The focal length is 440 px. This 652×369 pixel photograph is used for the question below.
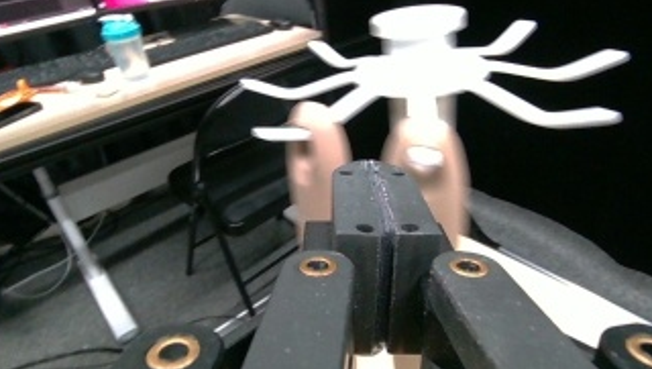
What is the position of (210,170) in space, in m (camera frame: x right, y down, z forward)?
(-0.357, -0.043, 1.390)

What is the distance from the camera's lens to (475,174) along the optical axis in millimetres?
1664

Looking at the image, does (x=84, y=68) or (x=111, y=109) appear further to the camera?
(x=84, y=68)

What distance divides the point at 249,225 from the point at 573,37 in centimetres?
99.9

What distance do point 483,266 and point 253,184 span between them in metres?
1.246

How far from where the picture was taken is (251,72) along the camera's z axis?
121.8 cm

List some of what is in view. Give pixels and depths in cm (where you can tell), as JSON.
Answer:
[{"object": "hooks", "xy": [475, 68]}, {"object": "keyboard", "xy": [60, 68], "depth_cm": 130.3}, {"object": "small bottle", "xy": [123, 45], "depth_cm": 117.7}]

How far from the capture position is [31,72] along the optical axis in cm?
129.2

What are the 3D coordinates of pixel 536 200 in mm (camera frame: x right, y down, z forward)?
(725, 56, 1497)

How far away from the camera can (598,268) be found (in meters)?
1.364

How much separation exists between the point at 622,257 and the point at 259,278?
1202 millimetres

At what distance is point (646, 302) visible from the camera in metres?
1.233

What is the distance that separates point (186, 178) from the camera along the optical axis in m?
1.365

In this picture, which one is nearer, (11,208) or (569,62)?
(569,62)

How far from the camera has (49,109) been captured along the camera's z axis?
108.4 cm

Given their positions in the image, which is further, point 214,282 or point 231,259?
point 214,282

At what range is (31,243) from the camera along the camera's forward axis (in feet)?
6.215

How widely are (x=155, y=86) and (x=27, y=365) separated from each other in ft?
3.240
